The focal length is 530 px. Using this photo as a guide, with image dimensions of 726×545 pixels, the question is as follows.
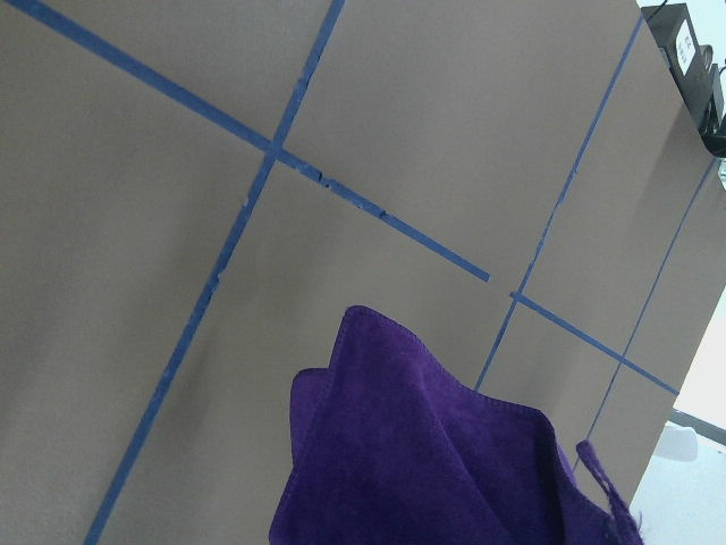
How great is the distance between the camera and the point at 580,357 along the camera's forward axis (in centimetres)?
83.2

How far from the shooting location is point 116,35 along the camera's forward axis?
313 millimetres

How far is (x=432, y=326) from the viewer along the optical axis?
1.899ft

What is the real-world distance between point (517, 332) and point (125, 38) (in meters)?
0.56

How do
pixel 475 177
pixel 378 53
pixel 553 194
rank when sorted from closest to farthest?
1. pixel 378 53
2. pixel 475 177
3. pixel 553 194

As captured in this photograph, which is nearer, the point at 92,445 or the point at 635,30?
the point at 92,445

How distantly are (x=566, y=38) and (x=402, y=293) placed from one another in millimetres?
349

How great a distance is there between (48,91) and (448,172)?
0.35 meters

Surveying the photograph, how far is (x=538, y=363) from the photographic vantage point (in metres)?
0.75

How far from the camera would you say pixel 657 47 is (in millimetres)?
730

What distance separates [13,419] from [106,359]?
2.51 inches

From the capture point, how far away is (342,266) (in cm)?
47.2

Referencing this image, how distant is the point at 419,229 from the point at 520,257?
0.19 m

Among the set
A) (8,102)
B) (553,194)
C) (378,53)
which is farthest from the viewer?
(553,194)

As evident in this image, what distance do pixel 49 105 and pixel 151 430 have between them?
0.772ft

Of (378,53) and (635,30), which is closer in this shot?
(378,53)

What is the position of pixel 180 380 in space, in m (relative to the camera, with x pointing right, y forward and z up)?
(-0.139, 0.401, -0.080)

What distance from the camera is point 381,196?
0.48 metres

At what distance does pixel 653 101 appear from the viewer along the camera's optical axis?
76.5 cm

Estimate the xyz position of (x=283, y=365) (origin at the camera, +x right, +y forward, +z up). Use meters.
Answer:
(-0.070, 0.460, -0.078)

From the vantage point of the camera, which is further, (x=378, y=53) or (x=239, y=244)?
(x=378, y=53)

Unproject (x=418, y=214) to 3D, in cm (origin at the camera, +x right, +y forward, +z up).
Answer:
(5.3, 51.6, 6.0)

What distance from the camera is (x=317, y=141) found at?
16.58 inches
